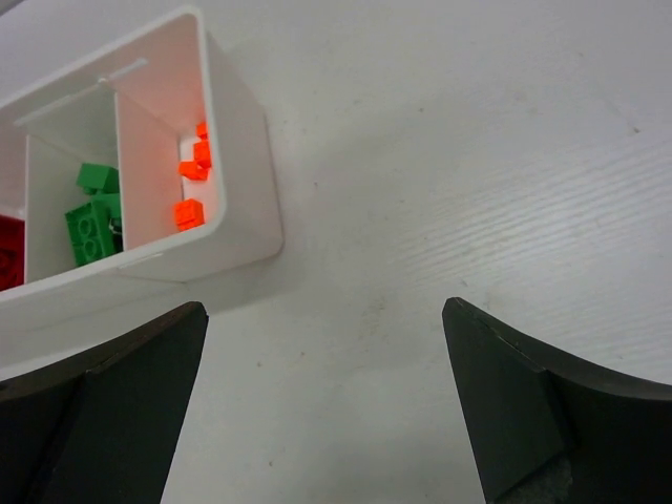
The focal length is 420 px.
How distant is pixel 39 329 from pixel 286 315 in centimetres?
23.8

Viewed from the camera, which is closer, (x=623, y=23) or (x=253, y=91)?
(x=623, y=23)

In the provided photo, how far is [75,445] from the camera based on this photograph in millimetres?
77

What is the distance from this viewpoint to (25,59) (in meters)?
0.438

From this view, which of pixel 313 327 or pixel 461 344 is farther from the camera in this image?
pixel 313 327

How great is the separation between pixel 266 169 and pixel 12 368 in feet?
0.961

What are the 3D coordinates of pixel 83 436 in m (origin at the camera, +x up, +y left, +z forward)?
(-0.035, 0.049, 0.079)

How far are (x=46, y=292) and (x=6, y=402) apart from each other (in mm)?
211

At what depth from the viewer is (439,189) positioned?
10.36 inches

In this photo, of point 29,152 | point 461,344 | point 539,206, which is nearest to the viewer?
point 461,344

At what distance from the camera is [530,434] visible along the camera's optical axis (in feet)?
0.274

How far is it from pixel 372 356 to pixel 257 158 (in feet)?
0.486

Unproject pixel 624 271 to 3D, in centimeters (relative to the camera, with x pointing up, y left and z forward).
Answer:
(-0.9, -15.4, 22.1)

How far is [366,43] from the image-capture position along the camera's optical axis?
11.86 inches

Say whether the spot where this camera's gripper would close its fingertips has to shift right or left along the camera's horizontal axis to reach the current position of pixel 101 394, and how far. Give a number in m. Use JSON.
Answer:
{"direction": "left", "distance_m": 0.044}

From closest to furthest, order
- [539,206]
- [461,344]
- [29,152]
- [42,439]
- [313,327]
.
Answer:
[42,439] → [461,344] → [539,206] → [313,327] → [29,152]

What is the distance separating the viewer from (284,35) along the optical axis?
328 mm

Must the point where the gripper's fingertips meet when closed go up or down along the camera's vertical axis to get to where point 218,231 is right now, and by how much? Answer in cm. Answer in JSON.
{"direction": "up", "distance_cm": 3.1}

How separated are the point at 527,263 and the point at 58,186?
33.8 cm

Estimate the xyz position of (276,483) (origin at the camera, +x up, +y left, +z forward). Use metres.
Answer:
(-0.146, 0.039, 0.263)

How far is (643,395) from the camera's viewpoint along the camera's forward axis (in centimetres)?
6.2

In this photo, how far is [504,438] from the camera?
0.097 meters

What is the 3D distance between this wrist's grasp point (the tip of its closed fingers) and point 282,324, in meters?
0.139

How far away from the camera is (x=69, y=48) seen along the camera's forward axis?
41.6 centimetres

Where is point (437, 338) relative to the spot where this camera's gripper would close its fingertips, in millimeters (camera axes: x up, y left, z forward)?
(-31, -64, 98)

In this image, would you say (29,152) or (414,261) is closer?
(414,261)

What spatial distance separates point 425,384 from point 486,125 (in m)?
0.165
